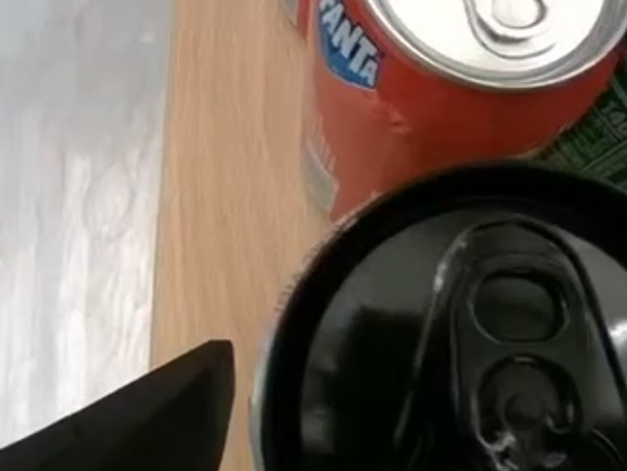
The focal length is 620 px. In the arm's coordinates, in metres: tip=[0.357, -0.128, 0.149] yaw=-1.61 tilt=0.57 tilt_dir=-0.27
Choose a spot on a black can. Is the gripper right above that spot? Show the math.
Black can: pixel (515, 384)
Going straight down, the gripper lands at: (423, 365)
Error right in the picture ~ 0.004 m
Error up in the picture ~ -0.003 m
Picture right, in the arm's axes = (cos(yaw), sin(yaw)) = (cos(-1.61), sin(-1.61)) = (-0.039, -0.999)
Picture up, in the arm's axes = (-sin(yaw), cos(yaw)) = (0.999, -0.039)
Move = error right * picture right + error up * picture up = 0.004 * (-0.039, -0.999) + (-0.003) * (0.999, -0.039) = (-0.003, -0.004) m
Target = tip + move = (0.357, -0.128) + (-0.003, -0.004) = (0.354, -0.132) m
Length of the move = sqrt((-0.003)**2 + (-0.004)**2) = 0.005 m
Lined up (within 0.02 m)? 0.005 < 0.02, so yes
